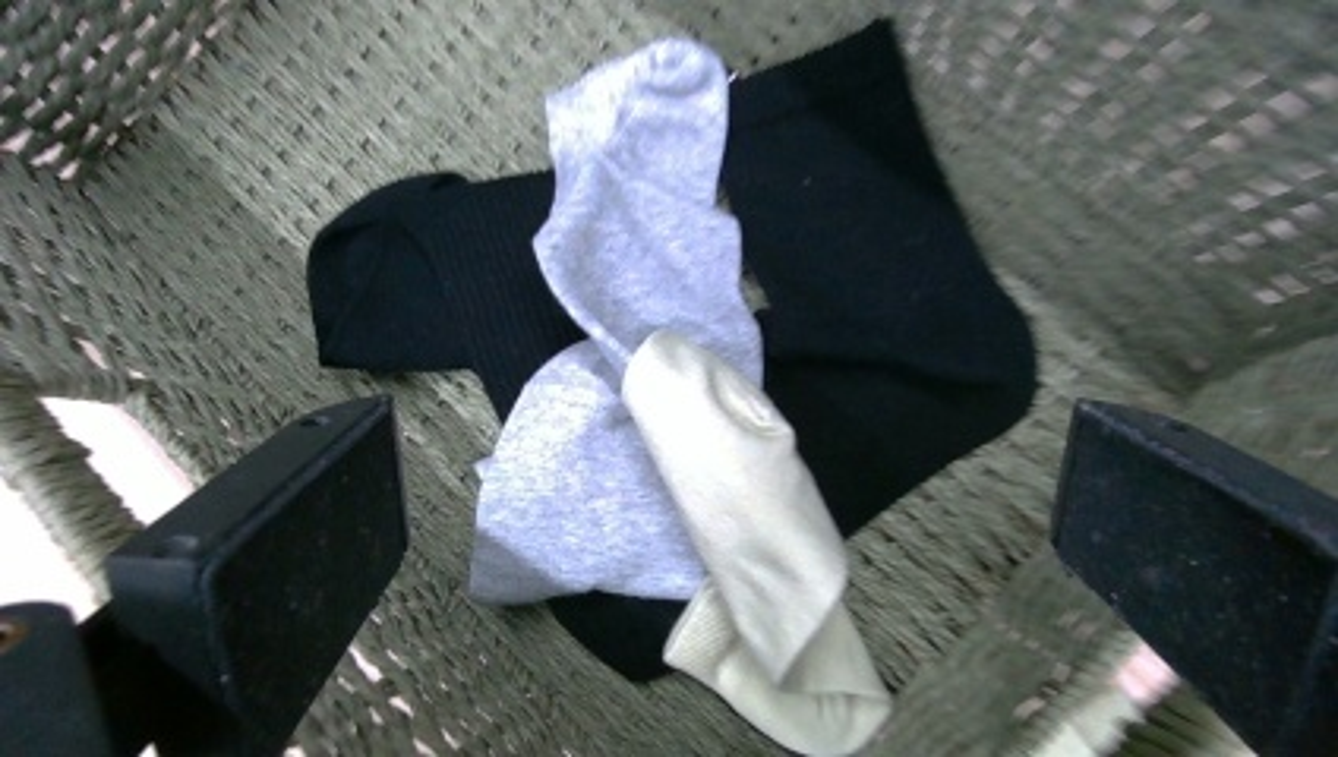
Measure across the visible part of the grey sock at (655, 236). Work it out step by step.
True size ≈ 18.6 cm
Edge pixels: (589, 588), (692, 42)
Apparent size = √((692 - 589)² + (588 - 42)²) = 556 px
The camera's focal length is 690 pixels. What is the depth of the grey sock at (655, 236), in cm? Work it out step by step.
Depth = focal length · true size / apparent size = 690 · 18.6 / 556 = 23.1 cm
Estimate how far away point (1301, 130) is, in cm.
15.8
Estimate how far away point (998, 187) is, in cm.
23.4
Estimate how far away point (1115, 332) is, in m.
0.221
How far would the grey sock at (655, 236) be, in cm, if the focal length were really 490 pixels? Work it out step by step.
Depth = focal length · true size / apparent size = 490 · 18.6 / 556 = 16.4 cm
